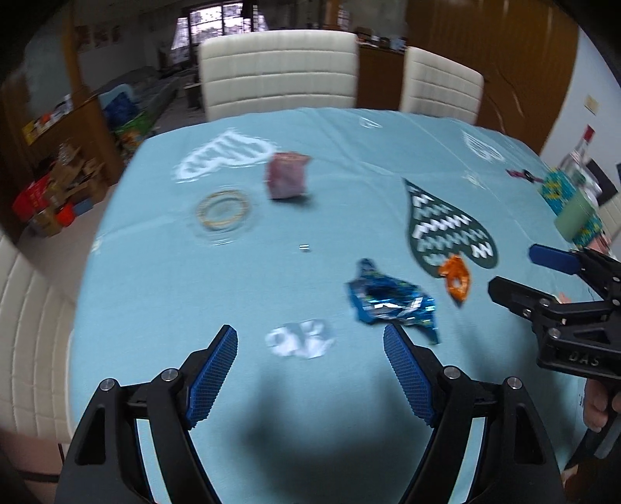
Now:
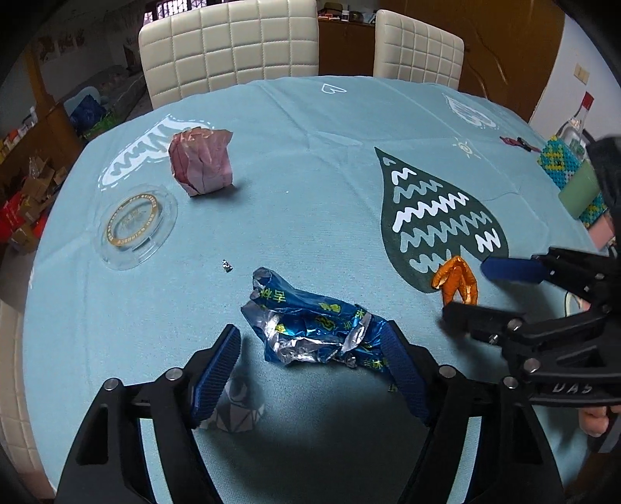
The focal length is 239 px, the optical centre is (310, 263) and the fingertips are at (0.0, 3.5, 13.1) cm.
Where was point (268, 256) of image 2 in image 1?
[335, 246]
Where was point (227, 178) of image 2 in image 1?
[301, 190]
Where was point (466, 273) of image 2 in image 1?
[463, 268]
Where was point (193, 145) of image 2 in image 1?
[287, 164]
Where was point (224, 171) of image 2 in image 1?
[301, 185]
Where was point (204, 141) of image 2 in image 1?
[297, 162]
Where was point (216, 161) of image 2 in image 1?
[299, 177]
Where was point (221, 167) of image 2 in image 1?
[300, 181]
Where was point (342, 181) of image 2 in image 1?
[381, 201]
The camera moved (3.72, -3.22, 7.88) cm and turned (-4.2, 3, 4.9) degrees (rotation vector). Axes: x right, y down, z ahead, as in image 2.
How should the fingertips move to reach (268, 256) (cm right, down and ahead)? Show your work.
Same point in image 1: (335, 246)
Lens distortion: small
Without the rotation = (335, 246) rotated by (4.2, -3, -4.9) degrees = (320, 227)
Disparity in x = 320 - 268 = 52 px
Pixels from centre = 320 - 310 = 10 px
Depth = (focal length * move right - pixels from centre * move ahead) / disparity = (239 * 3.72 - 10 * 7.88) / 52 = (889.08 - 78.8) / 52 = 810.28 / 52 = 15.6 cm
Right of the camera = (x - centre x) * depth / focal length = (268 - 310) * 15.6 / 239 = -2.7 cm
Down from the camera = (y - centre y) * depth / focal length = (256 - 263) * 15.6 / 239 = -0.5 cm
From the fingertips = (right, down, depth) - fingertips = (-2.7, -0.5, 15.6) - (0.0, 3.5, 13.1) = (-2.7, -4.0, 2.5) cm
Between the fingers? no
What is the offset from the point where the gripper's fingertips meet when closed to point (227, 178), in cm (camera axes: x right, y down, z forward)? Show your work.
Same point in image 1: (301, 190)
Lens distortion: too large to triangulate
Estimated depth: about 17.3 cm
Right of the camera: about -6.6 cm
Down from the camera: about -6.7 cm
From the fingertips = (right, down, depth) - fingertips = (-6.6, -6.7, 17.3) - (0.0, 3.5, 13.1) = (-6.6, -10.2, 4.2) cm
Between the fingers? no
